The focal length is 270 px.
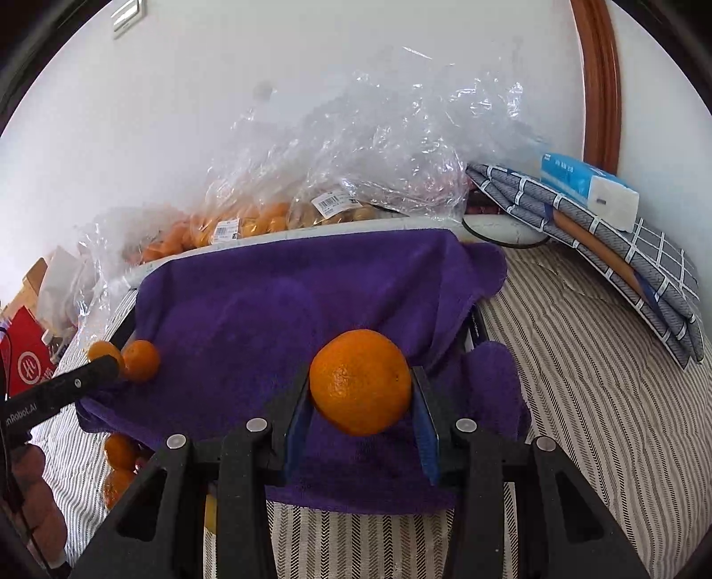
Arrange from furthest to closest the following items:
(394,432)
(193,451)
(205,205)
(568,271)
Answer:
(205,205), (568,271), (394,432), (193,451)

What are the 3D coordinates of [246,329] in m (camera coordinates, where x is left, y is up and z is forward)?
(0.096, -0.023, 0.216)

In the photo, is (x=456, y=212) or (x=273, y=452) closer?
(x=273, y=452)

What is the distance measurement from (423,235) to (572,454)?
0.668 ft

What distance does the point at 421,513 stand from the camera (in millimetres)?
104

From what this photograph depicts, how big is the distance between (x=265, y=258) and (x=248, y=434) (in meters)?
0.217

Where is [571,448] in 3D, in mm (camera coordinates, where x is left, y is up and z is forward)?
(-123, -86, 106)

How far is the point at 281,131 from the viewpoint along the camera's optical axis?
32.4 centimetres

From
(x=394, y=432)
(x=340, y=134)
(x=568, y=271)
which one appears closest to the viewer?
(x=394, y=432)

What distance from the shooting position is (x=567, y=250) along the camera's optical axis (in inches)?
9.79

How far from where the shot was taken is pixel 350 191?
0.918 feet

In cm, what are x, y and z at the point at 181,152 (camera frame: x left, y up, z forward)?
(30.1, 25.1, 33.7)

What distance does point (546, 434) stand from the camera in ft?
0.390

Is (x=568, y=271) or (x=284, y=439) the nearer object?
(x=284, y=439)

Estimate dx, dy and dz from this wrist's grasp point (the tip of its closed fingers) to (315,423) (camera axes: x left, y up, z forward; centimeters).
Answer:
(2.7, -3.4, 1.8)

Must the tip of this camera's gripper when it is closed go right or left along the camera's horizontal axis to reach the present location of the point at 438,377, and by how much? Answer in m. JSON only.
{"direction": "right", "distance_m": 0.045}

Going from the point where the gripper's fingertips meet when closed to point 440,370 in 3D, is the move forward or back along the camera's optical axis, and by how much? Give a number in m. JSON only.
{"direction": "forward", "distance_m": 0.025}

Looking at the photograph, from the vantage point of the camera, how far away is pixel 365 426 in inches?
3.67

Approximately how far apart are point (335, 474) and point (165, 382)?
0.164 m

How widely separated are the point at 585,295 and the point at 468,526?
0.825 feet

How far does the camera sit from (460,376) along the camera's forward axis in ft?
0.479

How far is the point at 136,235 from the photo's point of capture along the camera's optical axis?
30.6 cm

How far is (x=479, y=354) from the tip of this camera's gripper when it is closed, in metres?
0.065

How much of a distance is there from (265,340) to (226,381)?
45mm

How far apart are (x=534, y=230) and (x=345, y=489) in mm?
284

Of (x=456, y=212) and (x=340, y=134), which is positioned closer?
(x=456, y=212)

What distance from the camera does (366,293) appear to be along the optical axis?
0.218 meters
